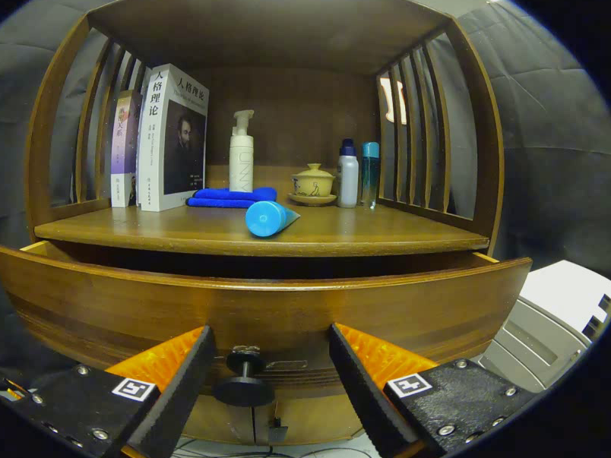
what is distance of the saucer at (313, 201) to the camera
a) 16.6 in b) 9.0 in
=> a) 16.6 in
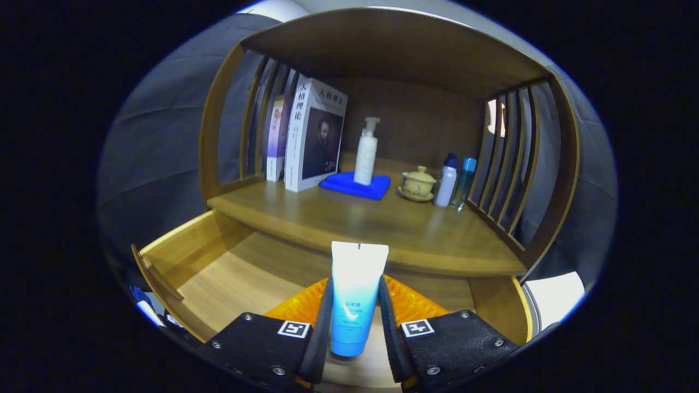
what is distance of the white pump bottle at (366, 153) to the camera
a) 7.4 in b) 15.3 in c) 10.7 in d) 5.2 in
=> b) 15.3 in
